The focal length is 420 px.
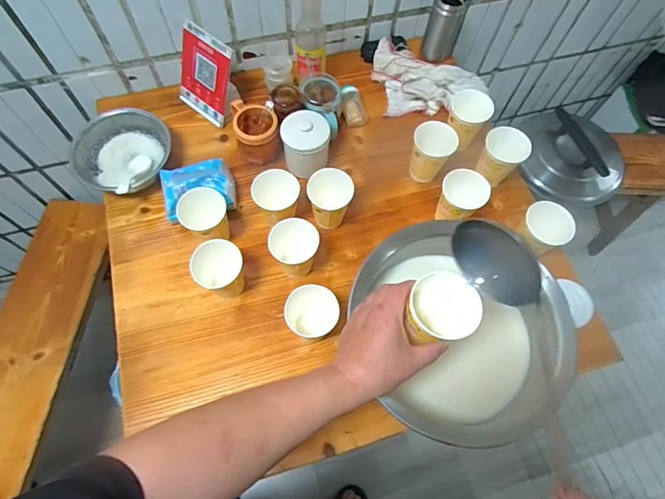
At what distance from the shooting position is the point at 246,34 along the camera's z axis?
0.828 m

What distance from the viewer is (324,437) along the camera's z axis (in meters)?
0.640

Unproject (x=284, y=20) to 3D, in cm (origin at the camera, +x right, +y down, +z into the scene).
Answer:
(-9.9, -46.8, 83.7)

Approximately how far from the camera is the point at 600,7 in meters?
1.062

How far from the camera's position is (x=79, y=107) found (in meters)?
0.910

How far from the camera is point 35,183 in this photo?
1066 mm

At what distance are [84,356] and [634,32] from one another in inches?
69.79

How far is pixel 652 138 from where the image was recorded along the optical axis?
4.042 ft

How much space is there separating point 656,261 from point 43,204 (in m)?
1.893

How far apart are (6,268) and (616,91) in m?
2.087

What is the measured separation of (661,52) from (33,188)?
1805 millimetres

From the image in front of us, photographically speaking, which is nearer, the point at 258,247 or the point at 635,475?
the point at 258,247

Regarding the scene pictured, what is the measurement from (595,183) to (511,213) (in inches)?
20.61

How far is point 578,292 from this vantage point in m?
0.706

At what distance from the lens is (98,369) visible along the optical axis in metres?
1.231

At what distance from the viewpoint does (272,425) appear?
1.245 ft

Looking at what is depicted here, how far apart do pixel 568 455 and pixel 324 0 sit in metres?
1.371

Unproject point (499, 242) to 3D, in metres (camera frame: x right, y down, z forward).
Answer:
(0.152, -0.007, 0.384)

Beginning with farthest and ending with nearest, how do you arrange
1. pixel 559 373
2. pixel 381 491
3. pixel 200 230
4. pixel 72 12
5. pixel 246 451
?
pixel 381 491 → pixel 72 12 → pixel 200 230 → pixel 559 373 → pixel 246 451

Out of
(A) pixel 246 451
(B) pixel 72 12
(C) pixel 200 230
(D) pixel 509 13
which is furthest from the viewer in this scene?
(D) pixel 509 13

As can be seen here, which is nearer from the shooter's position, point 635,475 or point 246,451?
point 246,451

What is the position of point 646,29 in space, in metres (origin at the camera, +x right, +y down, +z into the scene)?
(0.860, -0.604, 1.139)

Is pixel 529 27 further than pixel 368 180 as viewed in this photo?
Yes
